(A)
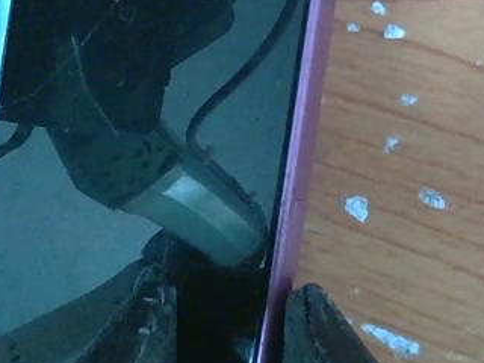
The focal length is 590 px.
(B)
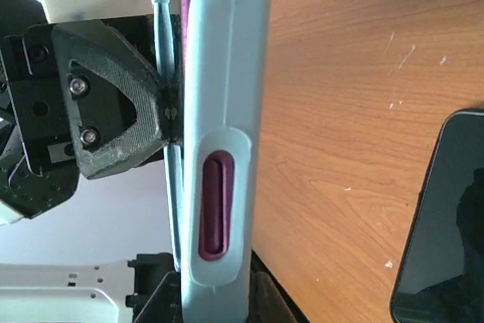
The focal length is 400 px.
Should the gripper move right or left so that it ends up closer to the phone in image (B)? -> Right.
